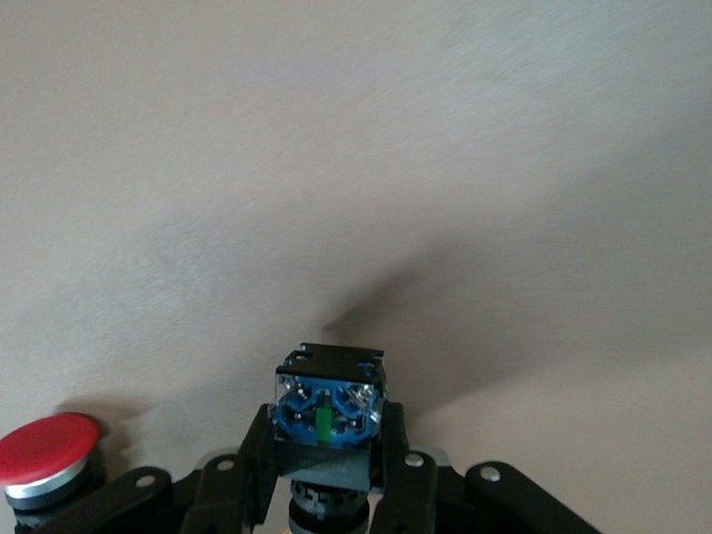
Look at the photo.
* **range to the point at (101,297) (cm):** 18.1
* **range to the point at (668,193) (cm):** 14.8
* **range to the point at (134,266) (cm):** 17.6
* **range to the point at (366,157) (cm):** 15.6
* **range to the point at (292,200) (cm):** 16.3
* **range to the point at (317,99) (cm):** 15.3
